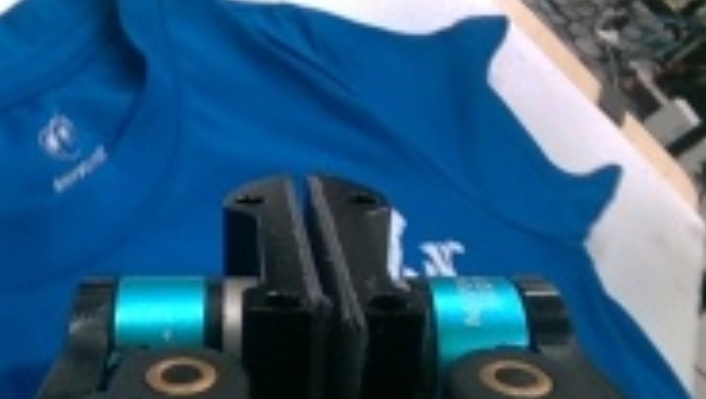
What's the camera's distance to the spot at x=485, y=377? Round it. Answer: Depth: 8cm.
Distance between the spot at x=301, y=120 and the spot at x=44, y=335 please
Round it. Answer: I get 13cm.
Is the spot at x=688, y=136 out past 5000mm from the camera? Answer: No
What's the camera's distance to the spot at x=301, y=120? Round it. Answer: Estimated at 27cm.
